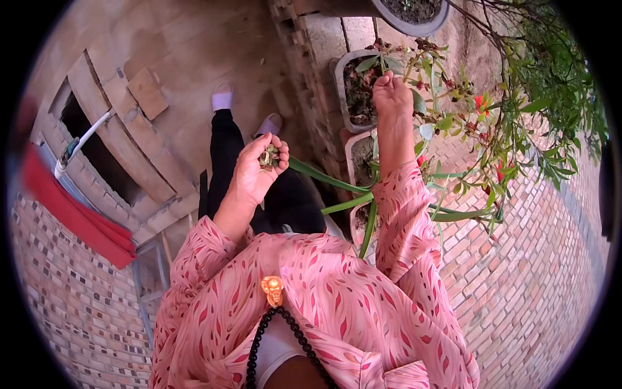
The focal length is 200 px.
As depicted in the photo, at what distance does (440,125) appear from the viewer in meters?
0.30

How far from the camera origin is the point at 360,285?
7.94 inches

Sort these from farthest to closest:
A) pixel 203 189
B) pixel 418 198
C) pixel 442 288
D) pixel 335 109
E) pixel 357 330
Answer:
pixel 335 109 → pixel 203 189 → pixel 418 198 → pixel 442 288 → pixel 357 330

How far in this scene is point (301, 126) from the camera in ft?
3.42

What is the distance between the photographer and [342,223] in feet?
3.26

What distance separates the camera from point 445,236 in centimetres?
95.7

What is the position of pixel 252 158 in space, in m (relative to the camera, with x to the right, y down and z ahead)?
(-0.084, -0.050, 0.277)

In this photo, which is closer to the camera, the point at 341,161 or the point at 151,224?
the point at 341,161

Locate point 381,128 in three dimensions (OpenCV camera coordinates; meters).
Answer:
(0.109, -0.099, 0.287)

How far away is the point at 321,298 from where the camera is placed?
196 millimetres

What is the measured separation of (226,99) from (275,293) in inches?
32.94

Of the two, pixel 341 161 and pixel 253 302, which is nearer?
pixel 253 302

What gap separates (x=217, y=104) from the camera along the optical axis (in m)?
0.73

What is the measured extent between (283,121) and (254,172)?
797mm

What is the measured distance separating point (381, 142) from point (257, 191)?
206 millimetres

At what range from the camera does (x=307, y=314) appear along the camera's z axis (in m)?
0.17

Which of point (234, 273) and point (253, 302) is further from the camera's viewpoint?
point (234, 273)

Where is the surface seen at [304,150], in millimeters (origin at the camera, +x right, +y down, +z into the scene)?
(-40, -248, 1155)

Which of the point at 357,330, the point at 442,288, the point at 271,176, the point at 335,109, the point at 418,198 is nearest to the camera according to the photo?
the point at 357,330

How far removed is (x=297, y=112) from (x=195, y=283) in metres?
0.93

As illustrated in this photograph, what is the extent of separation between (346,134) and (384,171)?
411 mm

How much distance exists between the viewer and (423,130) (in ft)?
0.95

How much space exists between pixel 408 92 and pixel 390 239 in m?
0.24
